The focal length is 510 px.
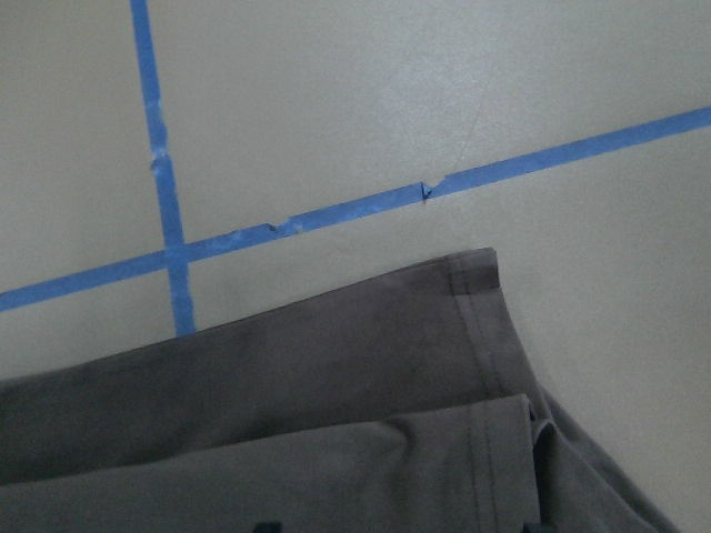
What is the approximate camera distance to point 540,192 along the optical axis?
0.803 ft

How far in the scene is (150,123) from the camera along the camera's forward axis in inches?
10.99

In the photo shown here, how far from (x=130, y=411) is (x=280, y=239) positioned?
0.10 metres

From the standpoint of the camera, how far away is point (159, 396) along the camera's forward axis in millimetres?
227

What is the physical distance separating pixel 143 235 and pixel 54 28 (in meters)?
0.16

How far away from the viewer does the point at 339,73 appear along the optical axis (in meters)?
0.28

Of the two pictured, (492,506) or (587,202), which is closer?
(492,506)

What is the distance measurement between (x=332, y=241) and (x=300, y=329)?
0.147 feet

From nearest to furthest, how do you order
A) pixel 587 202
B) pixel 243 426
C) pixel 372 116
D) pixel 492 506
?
pixel 492 506 < pixel 243 426 < pixel 587 202 < pixel 372 116

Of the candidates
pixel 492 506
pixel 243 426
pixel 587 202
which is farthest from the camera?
pixel 587 202

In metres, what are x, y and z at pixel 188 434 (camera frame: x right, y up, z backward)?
(-0.072, -0.073, -0.221)

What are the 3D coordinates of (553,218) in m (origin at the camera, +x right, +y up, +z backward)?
(0.092, 0.022, -0.240)

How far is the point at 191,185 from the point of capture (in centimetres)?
26.3

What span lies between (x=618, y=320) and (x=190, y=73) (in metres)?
0.25

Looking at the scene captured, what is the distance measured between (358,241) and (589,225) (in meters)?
0.11

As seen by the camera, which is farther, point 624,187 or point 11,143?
point 11,143

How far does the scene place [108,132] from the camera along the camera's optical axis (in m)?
0.28

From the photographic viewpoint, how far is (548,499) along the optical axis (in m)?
0.20

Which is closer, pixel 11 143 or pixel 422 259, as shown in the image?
pixel 422 259

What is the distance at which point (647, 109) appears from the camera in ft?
0.84

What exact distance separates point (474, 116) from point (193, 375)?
0.19 metres

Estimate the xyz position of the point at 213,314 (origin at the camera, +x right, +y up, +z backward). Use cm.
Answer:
(-6.6, -2.3, -23.9)

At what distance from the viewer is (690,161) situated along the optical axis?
0.24 m
